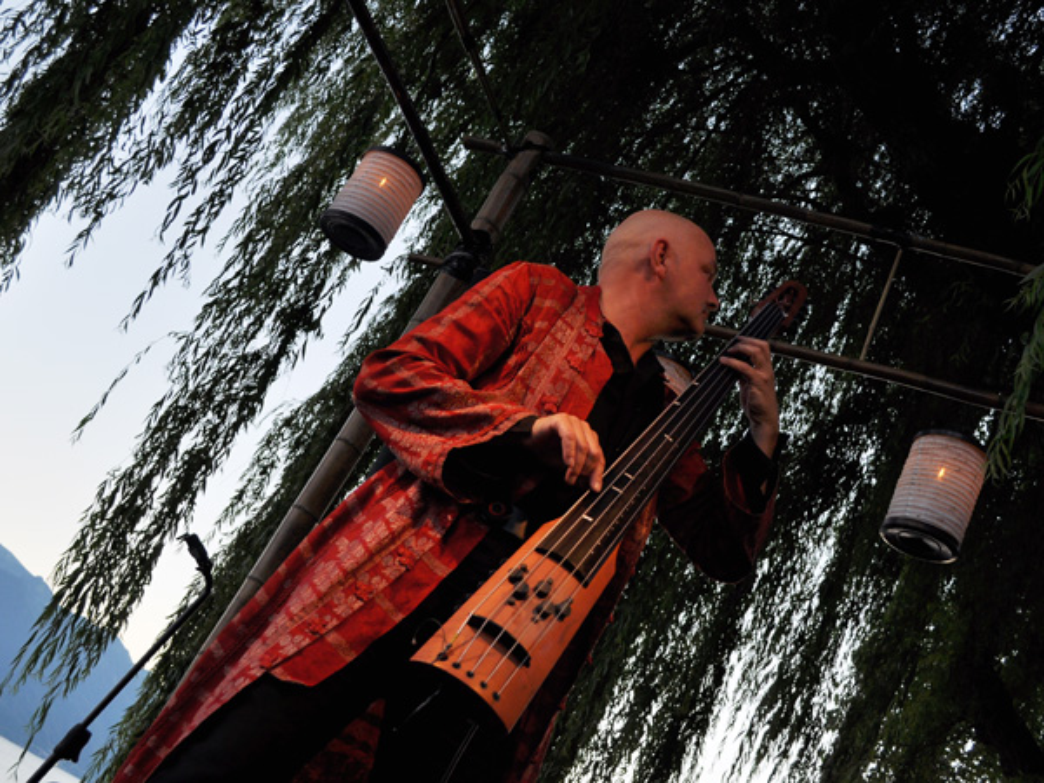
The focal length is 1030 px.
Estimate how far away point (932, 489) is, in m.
2.762
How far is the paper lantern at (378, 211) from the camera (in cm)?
264.1
